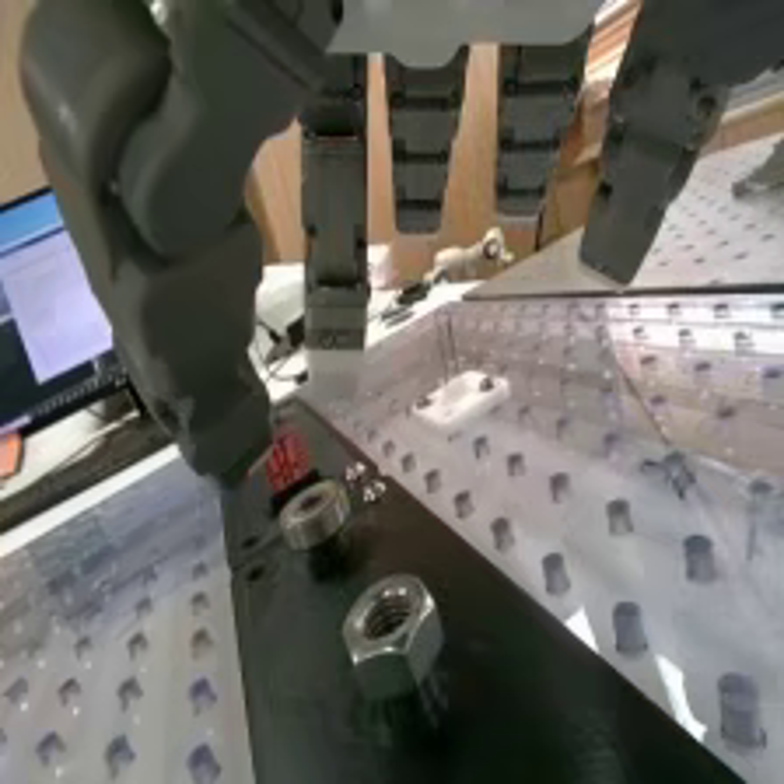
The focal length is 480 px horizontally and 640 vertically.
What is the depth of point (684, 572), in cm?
11.0
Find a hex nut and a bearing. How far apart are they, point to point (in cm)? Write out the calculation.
Hex nut: at (390, 635), depth ≈ 9.2 cm
Bearing: at (316, 516), depth ≈ 15.0 cm
Difference in the image plane ≈ 2.4 cm
Depth difference = 15.0 − 9.2 = 5.8 cm
Straight-line distance = √(difference in the image plane² + depth difference²) = √(2.4² + 5.8²) = 6.3 cm
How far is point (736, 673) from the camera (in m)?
0.087
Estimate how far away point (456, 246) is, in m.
2.985
